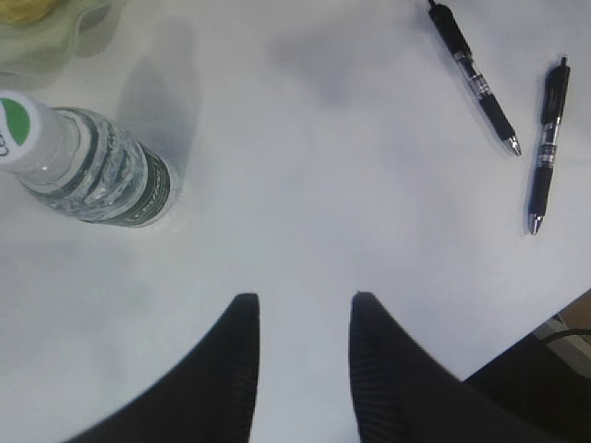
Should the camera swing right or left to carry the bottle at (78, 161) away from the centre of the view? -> right
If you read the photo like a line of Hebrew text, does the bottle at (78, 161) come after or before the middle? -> after
